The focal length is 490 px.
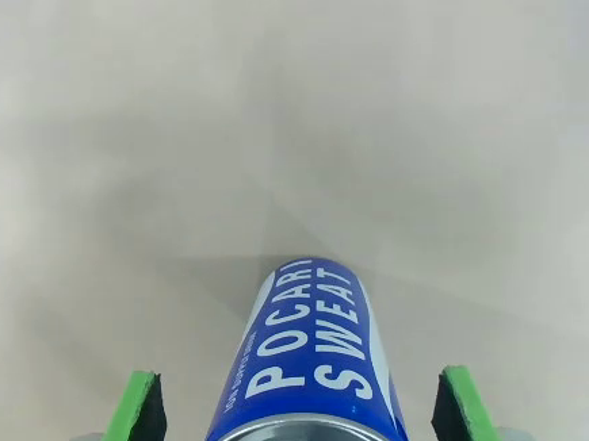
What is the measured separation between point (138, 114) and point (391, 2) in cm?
12.3

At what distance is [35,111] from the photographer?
212 millimetres

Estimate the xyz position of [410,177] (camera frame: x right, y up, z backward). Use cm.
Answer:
(5.1, 1.9, -21.0)

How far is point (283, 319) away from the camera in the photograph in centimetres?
14.4

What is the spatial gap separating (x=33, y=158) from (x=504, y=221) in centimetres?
22.6

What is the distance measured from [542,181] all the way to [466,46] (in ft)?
0.230

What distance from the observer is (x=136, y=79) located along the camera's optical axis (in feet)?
0.681

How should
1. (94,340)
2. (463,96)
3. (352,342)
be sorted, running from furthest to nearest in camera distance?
(94,340) → (463,96) → (352,342)

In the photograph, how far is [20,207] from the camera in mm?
221

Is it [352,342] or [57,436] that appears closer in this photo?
[352,342]

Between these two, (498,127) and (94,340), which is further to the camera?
(94,340)

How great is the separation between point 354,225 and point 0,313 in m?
0.193

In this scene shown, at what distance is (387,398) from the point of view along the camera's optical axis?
115 millimetres

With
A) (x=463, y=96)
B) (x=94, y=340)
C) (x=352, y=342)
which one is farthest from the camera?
(x=94, y=340)

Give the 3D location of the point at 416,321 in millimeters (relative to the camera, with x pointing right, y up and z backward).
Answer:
(57, -47, -222)

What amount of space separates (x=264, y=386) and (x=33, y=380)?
19.7cm

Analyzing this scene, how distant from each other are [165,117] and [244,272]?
0.079 m

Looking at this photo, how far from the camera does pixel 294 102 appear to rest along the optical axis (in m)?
0.207

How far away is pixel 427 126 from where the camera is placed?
0.675ft

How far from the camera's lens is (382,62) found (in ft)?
0.662

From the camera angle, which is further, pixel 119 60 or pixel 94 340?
pixel 94 340

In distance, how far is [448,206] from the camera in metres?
0.211

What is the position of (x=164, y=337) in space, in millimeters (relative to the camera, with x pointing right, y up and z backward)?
(-63, -57, -229)
